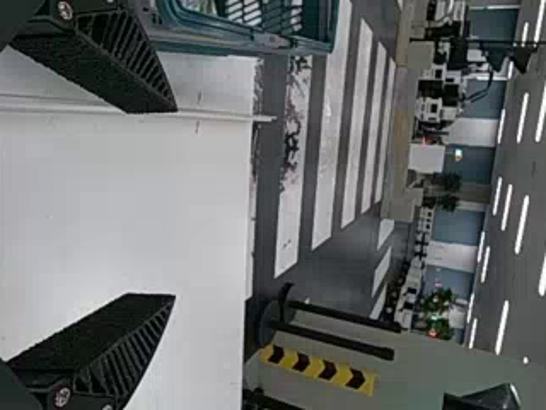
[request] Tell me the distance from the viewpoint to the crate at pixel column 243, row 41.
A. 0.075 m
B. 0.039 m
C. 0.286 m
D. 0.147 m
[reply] C
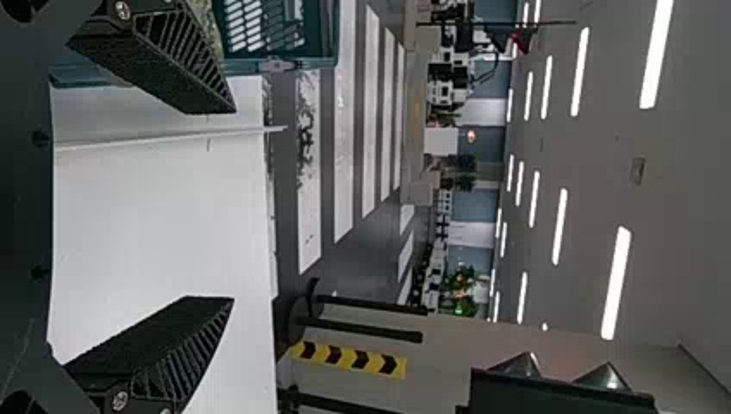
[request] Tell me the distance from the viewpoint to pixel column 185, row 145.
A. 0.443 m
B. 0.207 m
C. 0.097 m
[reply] A
